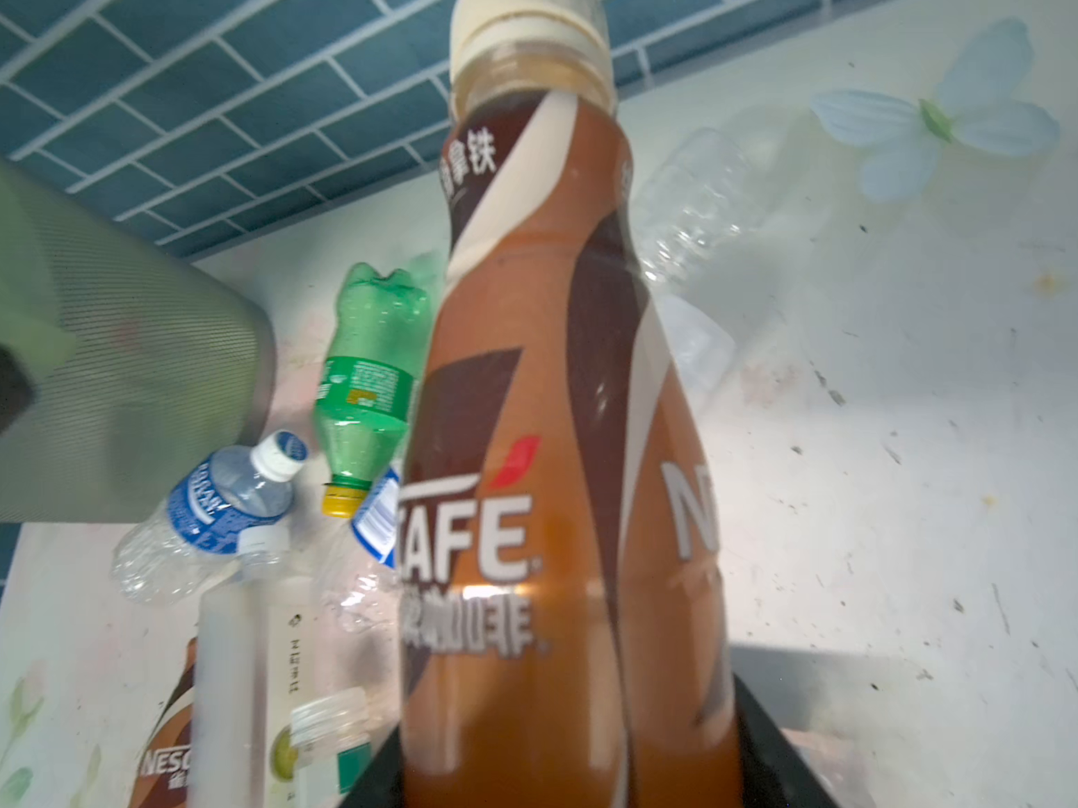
Now find how far the green bottle seen at (386, 307) is from the blue-capped bottle seen at (233, 495).
1. 16.4 cm
2. 33.9 cm
=> 1
